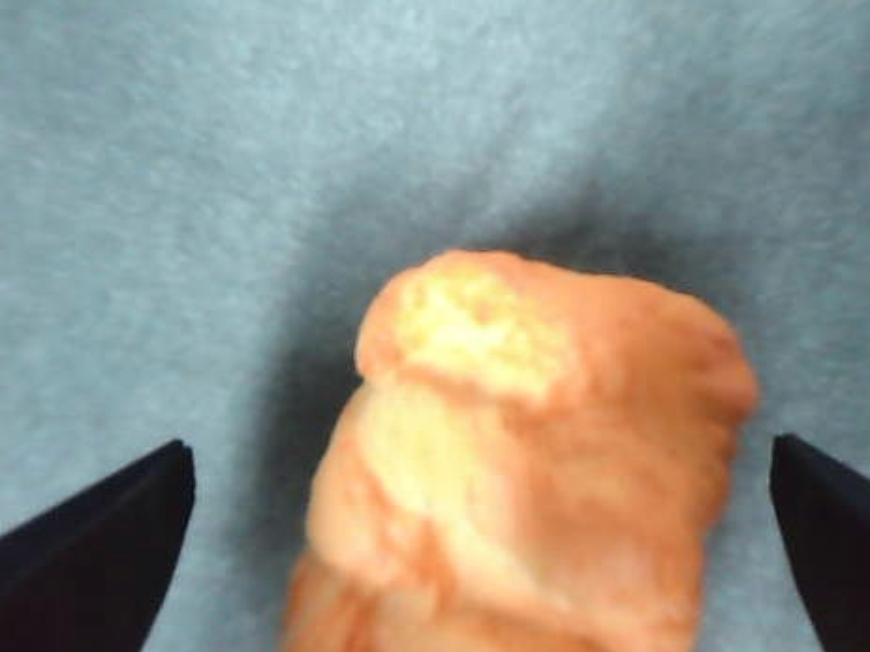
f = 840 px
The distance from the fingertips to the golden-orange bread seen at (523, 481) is 2 centimetres.
